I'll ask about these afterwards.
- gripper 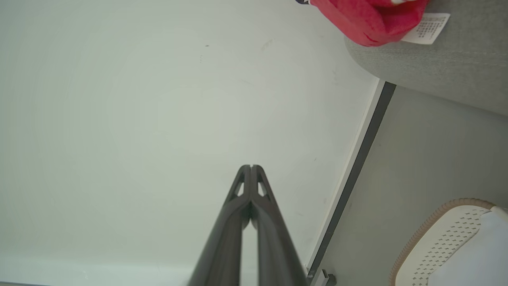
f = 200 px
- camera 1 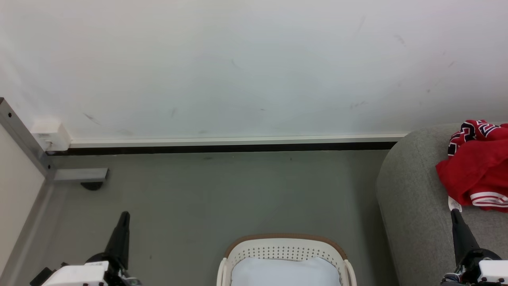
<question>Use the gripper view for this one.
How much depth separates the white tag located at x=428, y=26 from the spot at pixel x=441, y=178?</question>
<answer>298 mm</answer>
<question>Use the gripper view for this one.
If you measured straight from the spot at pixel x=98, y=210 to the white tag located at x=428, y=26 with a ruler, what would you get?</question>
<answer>1059 mm</answer>
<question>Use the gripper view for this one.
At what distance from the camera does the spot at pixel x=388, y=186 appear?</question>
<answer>629 mm</answer>
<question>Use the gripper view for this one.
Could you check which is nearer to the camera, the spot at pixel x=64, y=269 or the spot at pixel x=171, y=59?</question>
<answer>the spot at pixel x=171, y=59</answer>
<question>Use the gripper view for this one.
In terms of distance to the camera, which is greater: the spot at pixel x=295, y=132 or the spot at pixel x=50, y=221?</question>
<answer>the spot at pixel x=50, y=221</answer>
